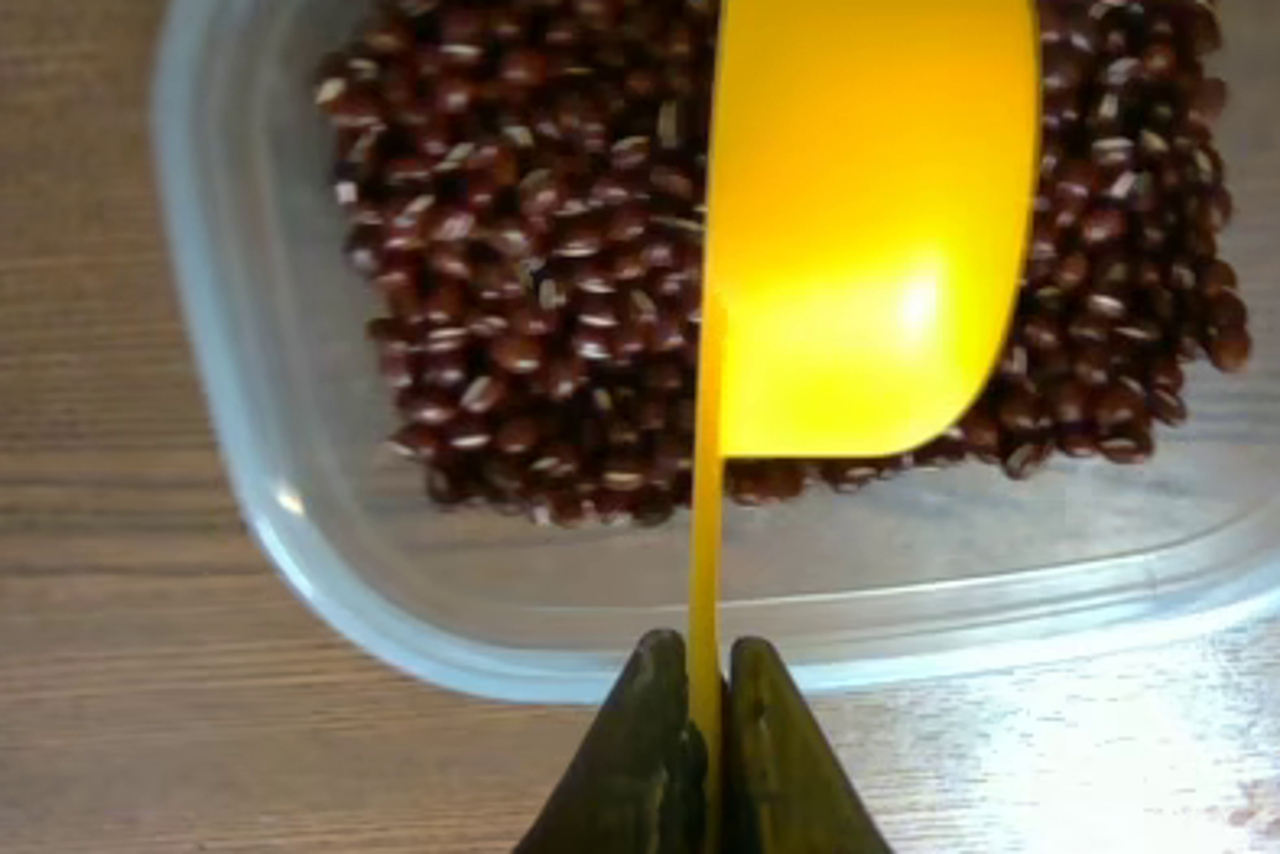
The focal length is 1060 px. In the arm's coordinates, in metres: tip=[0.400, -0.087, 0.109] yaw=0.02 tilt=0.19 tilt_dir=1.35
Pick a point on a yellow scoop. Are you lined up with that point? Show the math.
Yellow scoop: pixel (875, 76)
Where the gripper would land: (700, 423)
Offset right in the picture ≈ 0.016 m
Offset up in the picture ≈ 0.054 m
Picture right, in the arm's axes = (cos(yaw), sin(yaw)) = (cos(0.02), sin(0.02)) = (1.000, 0.020)
Picture up, in the arm's axes = (-sin(yaw), cos(yaw)) = (-0.020, 1.000)
Move = offset right × picture right + offset up × picture up = 0.016 × (1.000, 0.020) + 0.054 × (-0.020, 1.000) = (0.015, 0.054) m
New position = tip + move = (0.400, -0.087) + (0.015, 0.054) = (0.415, -0.033) m
Distance to move = √(0.015² + 0.054²) = 0.056 m
Lined up (within 0.02 m)? 0.056 ≥ 0.02, so no
